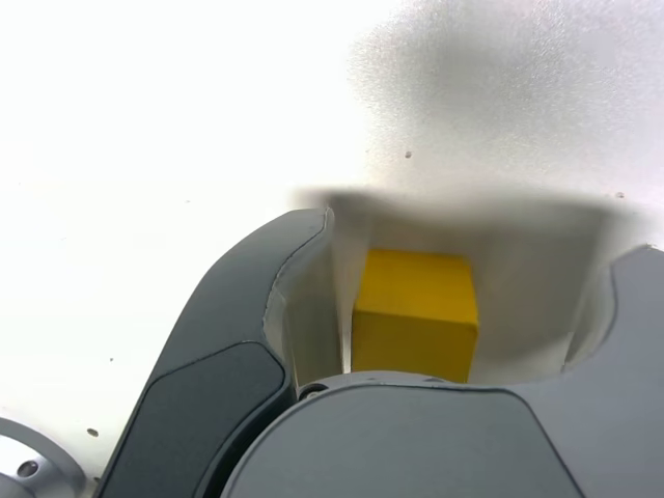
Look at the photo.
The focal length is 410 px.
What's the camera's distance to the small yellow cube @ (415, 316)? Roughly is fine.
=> 5 inches
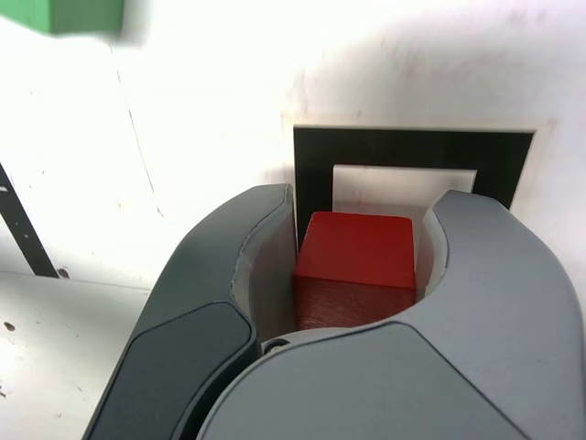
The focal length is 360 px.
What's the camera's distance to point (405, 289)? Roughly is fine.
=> 4 inches
